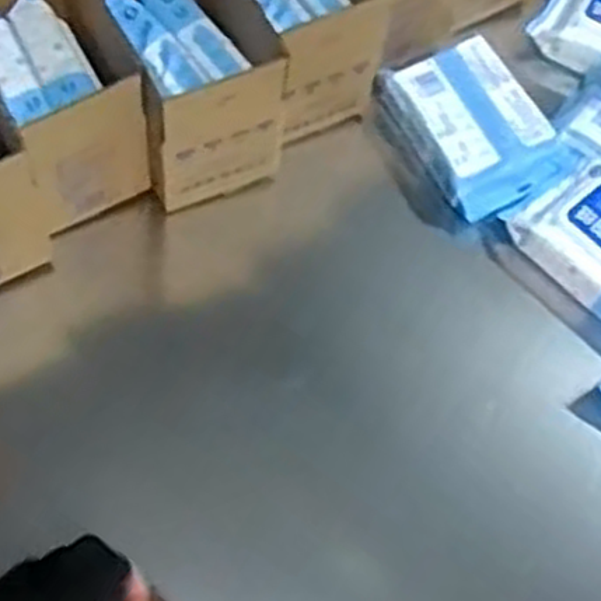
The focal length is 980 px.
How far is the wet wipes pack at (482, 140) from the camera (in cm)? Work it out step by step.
Edges: (422, 59), (525, 198)
True span ≈ 15.2 cm
Span in pixels = √((525 − 422)² + (198 − 59)²) = 173 px
Distance from the camera = focal length × true span / span in pixels = 980 × 15.2 / 173 = 86.1 cm
